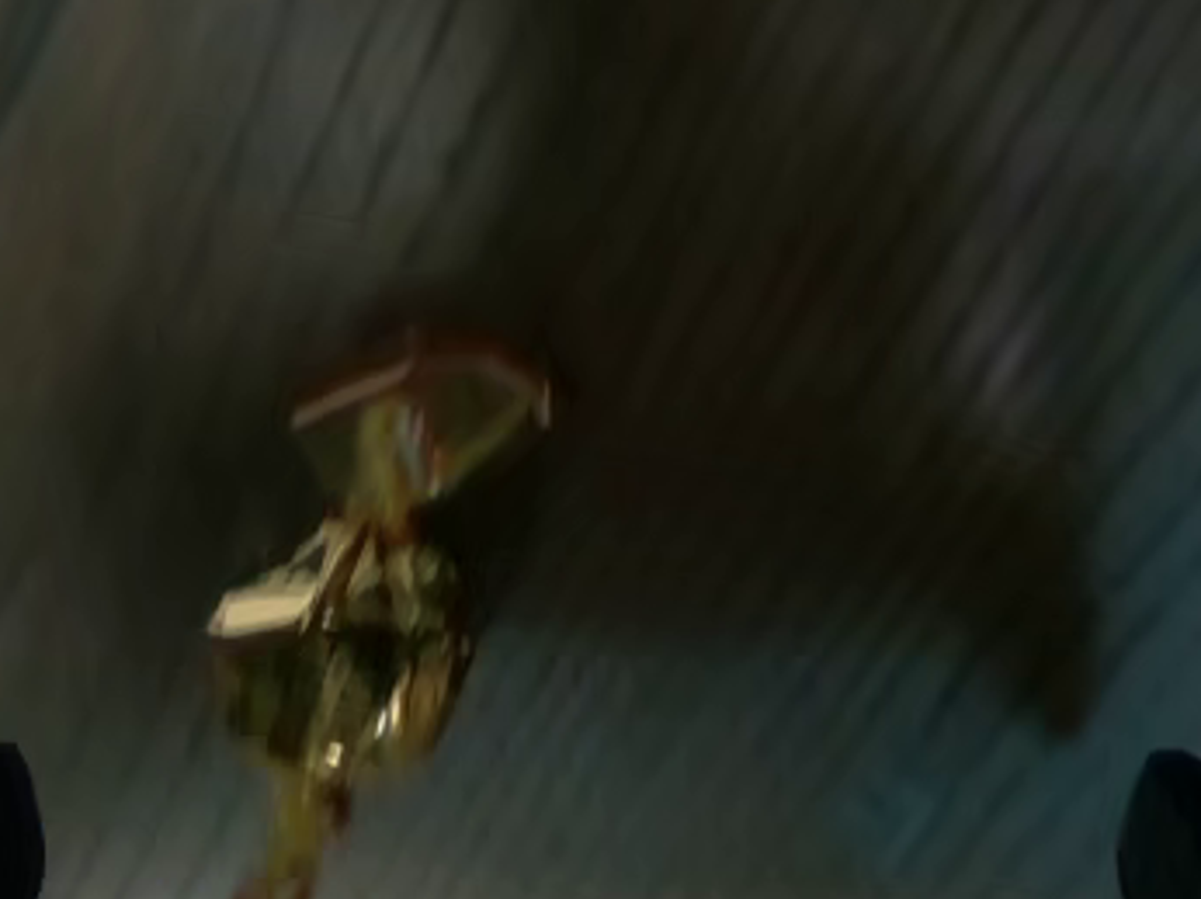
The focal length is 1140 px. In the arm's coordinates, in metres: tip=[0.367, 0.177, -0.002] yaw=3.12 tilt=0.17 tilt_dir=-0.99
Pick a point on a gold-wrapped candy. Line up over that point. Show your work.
Gold-wrapped candy: at (352, 640)
Going straight down, the gripper lands at: (612, 665)
Gap right in the image ≈ -0.022 m
Gap up in the image ≈ 0.009 m
Image right, in the arm's axes = (cos(yaw), sin(yaw)) = (cos(3.12), sin(3.12)) = (-1.000, 0.022)
Image up, in the arm's axes = (-sin(yaw), cos(yaw)) = (-0.022, -1.000)
Move = gap right × image right + gap up × image up = -0.022 × (-1.000, 0.022) + 0.009 × (-0.022, -1.000) = (0.022, -0.009) m
New position = tip + move = (0.367, 0.177) + (0.022, -0.009) = (0.389, 0.168) m
Distance to move = √(0.022² + (-0.009)²) = 0.024 m
Lined up already (within 0.02 m)? 0.024 ≥ 0.02, so no
